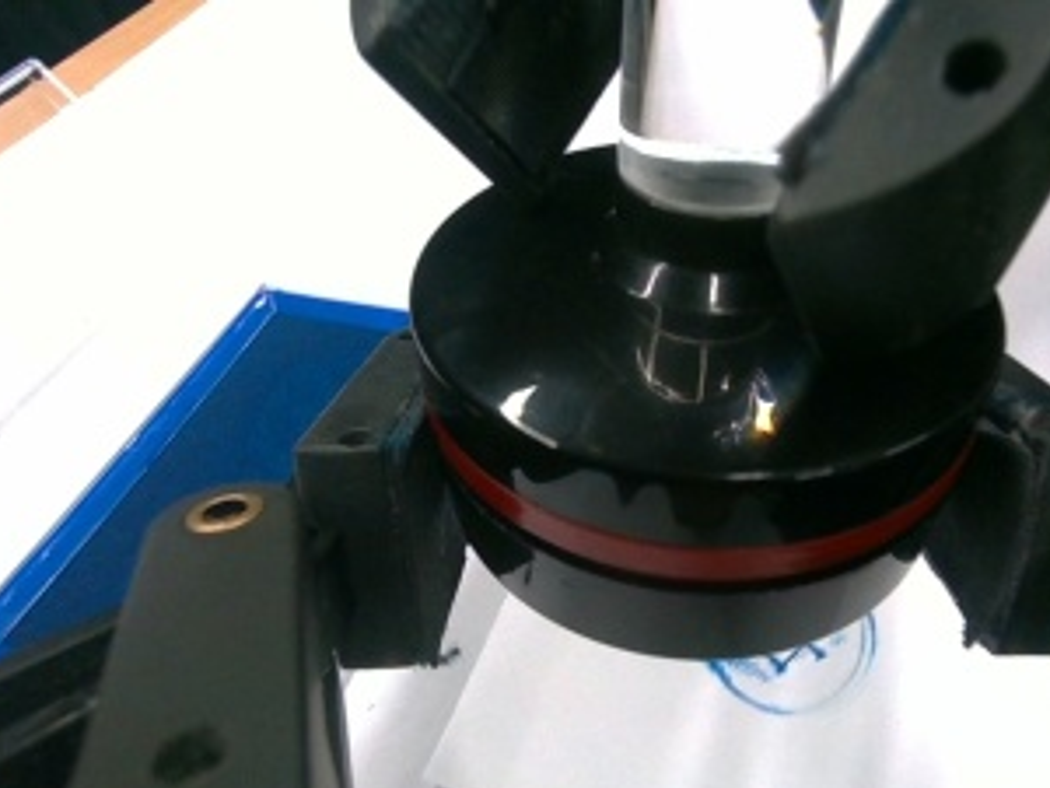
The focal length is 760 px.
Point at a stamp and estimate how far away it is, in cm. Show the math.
Location: (792, 681)
Endpoints: (731, 695), (872, 653)
Span in the image = √((872 − 731)² + (695 − 653)²) = 147 px
True span ≈ 3.4 cm
Depth = focal length × true span ÷ span in the image = 760 × 3.4 ÷ 147 = 17.6 cm
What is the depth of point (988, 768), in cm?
15.5
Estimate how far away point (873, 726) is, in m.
0.16
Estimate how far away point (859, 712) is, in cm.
16.5
